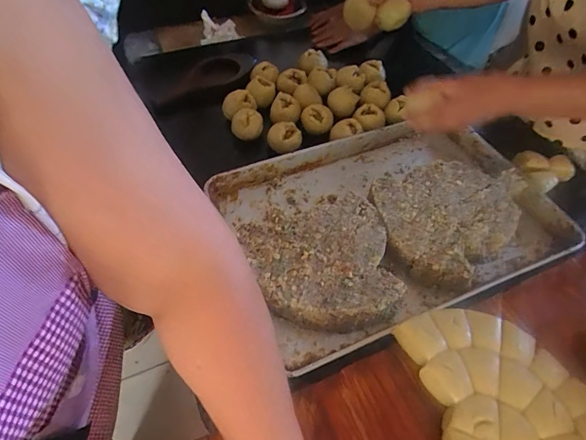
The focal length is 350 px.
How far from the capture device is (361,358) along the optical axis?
0.50m

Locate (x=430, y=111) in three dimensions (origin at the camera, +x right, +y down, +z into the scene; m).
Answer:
(0.215, -0.171, 0.557)

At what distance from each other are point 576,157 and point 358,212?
0.56 metres

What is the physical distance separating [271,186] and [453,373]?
0.46m

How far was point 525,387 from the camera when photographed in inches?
17.70

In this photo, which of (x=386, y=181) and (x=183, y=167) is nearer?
(x=183, y=167)

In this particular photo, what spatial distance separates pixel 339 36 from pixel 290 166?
0.55 meters

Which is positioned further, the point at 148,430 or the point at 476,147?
the point at 148,430

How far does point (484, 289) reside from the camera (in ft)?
1.91

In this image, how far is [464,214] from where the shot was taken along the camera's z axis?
25.58 inches

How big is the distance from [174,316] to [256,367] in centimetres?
8.2

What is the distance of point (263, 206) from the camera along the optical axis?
2.303 ft

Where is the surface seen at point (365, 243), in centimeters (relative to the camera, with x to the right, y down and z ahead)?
(12.3, 3.9, 60.1)

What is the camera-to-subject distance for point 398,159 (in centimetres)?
80.0

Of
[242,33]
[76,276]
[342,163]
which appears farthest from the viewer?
[242,33]

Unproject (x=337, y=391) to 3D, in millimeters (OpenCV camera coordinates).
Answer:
(59, 228, 472)

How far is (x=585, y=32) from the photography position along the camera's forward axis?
0.67 m

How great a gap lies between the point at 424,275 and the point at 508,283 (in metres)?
0.14

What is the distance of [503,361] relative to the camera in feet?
1.54

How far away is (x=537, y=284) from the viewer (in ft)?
1.96

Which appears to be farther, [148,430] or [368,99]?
[148,430]

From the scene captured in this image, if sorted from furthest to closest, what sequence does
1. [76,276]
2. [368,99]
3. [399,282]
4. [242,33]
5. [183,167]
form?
[242,33] > [368,99] > [399,282] > [183,167] > [76,276]

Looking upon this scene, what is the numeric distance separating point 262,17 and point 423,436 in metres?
1.10
